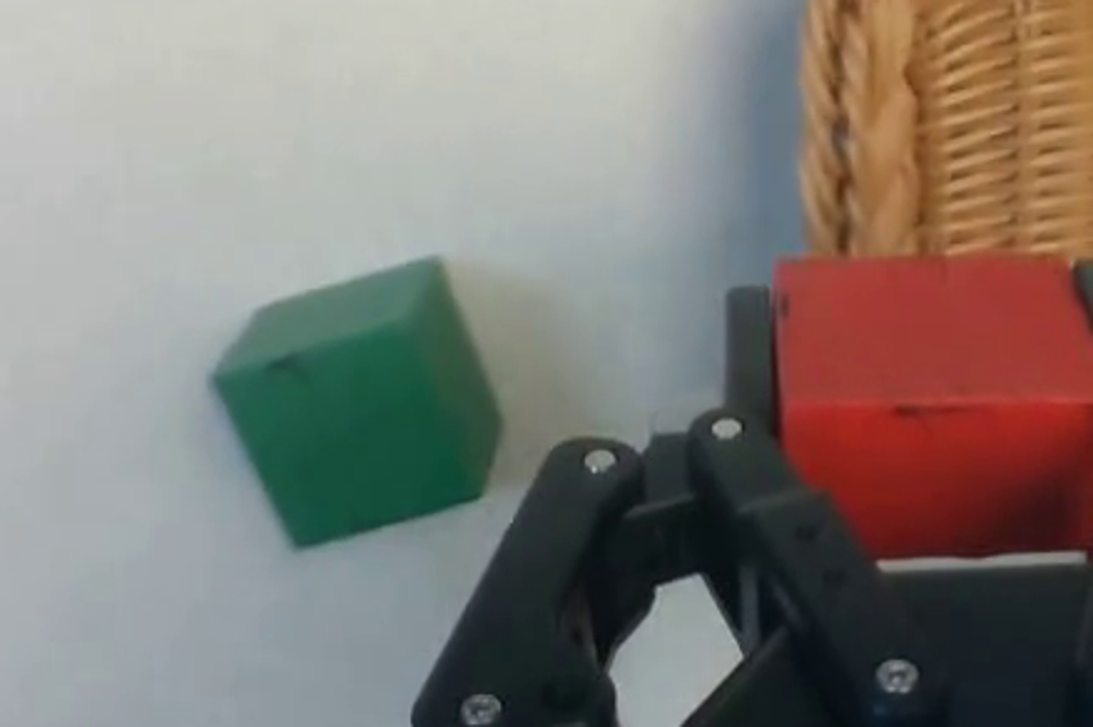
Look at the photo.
If you tore the picture into two strips with a vertical tear separating the red block located at (974,404) from the green block located at (354,392), which strip would the green block located at (354,392) be on, the right or left strip? -> left
If only the left half of the picture were blacked out, would the red block located at (974,404) be mostly blacked out too? -> no
